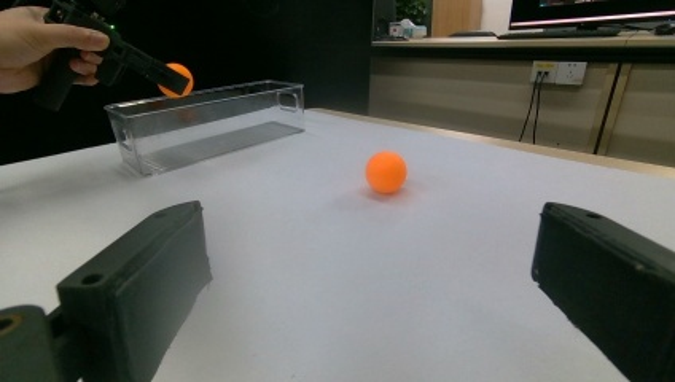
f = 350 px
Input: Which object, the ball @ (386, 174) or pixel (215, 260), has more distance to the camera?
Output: the ball @ (386, 174)
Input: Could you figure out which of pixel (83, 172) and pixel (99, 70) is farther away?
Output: pixel (83, 172)
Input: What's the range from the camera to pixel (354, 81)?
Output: 1249 millimeters
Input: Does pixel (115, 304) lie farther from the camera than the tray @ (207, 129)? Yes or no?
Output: no
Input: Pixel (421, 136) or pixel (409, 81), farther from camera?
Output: pixel (409, 81)
